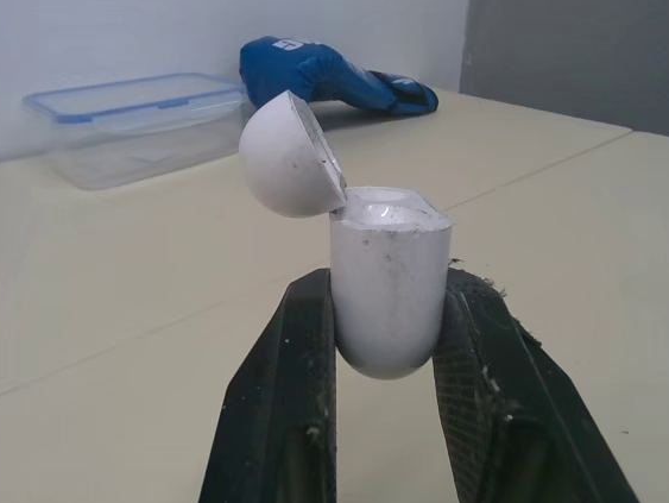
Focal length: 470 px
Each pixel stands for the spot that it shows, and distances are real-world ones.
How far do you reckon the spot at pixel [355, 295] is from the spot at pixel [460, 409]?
24 millimetres

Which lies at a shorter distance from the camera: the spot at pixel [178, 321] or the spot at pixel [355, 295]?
The spot at pixel [355, 295]

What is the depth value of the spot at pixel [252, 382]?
65 millimetres

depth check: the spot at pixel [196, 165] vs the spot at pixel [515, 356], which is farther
The spot at pixel [196, 165]

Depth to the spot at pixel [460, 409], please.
71 millimetres

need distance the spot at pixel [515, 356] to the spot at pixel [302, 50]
510 millimetres

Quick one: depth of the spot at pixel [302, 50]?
512 millimetres

